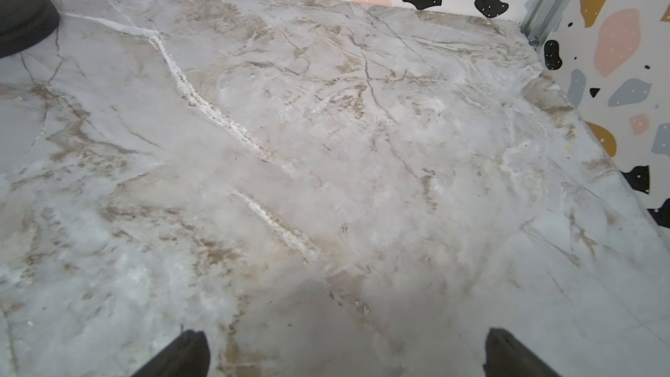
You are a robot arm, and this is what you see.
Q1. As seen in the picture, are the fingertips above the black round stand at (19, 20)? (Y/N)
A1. N

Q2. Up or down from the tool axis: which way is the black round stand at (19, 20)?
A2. up

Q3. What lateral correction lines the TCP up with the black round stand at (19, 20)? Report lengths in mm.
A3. left 278 millimeters

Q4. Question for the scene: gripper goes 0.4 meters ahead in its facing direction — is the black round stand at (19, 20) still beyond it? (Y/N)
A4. N

